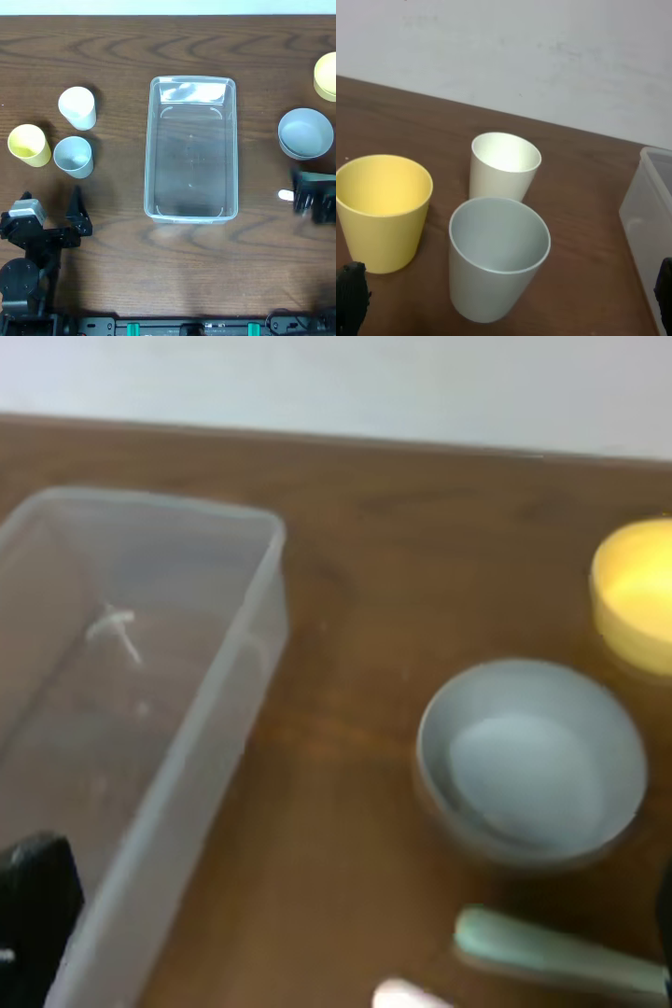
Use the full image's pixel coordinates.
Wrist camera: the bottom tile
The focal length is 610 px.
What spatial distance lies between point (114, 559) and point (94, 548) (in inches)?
0.59

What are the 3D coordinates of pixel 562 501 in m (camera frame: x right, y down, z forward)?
(0.194, -0.146, 0.510)

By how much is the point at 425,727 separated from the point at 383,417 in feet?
1.088

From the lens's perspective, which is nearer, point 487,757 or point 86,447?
point 487,757

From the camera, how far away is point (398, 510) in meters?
0.519

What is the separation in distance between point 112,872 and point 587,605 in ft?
1.178

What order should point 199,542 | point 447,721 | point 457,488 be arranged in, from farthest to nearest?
point 457,488, point 199,542, point 447,721

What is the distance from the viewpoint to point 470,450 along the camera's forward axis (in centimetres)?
56.0

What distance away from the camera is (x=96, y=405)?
2.038ft

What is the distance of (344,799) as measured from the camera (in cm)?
36.2

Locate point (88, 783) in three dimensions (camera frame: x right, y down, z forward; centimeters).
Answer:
(-15.4, 6.9, 38.2)

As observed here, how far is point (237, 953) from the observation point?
0.315 metres

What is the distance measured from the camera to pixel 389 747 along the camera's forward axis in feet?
1.251

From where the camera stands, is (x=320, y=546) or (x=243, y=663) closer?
(x=243, y=663)

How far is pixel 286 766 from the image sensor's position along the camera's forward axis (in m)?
0.379

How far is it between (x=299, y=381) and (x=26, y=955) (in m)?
0.542

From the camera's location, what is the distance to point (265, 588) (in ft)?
1.112

